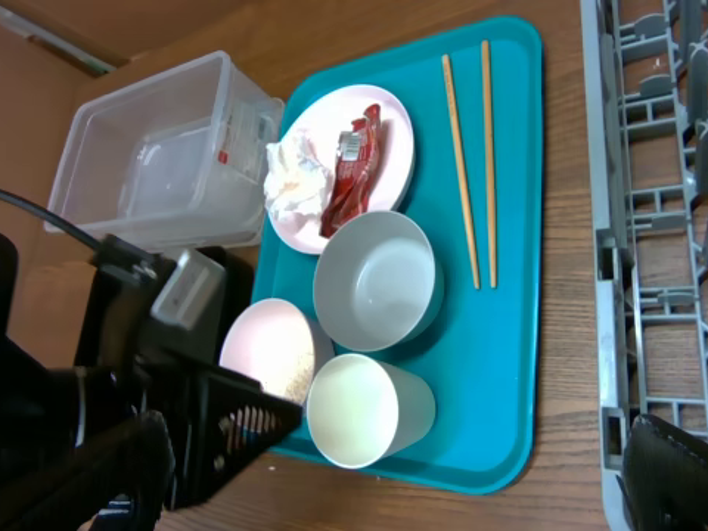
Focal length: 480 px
Find which of the white tissue at pixel [300, 182] and the small white cup at pixel [372, 403] lies farther from the camera.
The white tissue.
